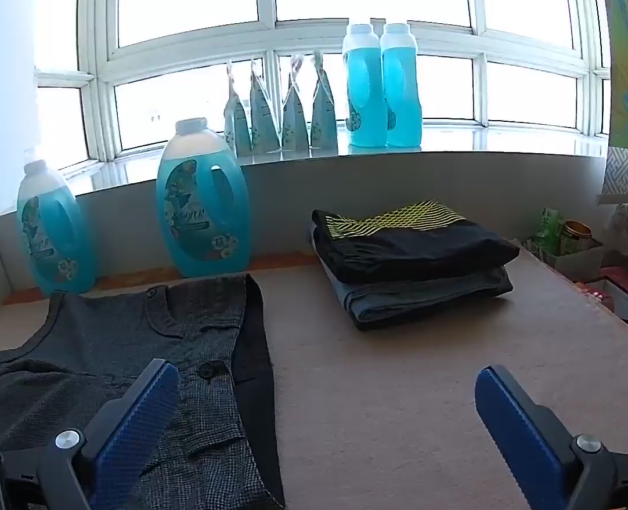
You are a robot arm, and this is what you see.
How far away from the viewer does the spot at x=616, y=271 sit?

About 692 millimeters.

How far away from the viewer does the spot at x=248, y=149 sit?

About 757 millimeters.

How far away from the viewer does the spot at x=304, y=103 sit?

About 752 millimeters.

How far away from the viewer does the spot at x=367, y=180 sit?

About 652 millimeters.

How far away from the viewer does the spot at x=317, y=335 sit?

About 439 millimeters.

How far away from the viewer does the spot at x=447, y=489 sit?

About 221 millimeters.

